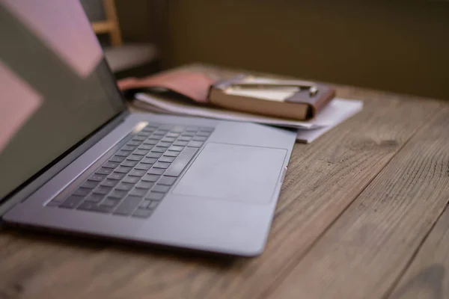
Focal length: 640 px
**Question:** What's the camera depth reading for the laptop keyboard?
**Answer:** 675mm

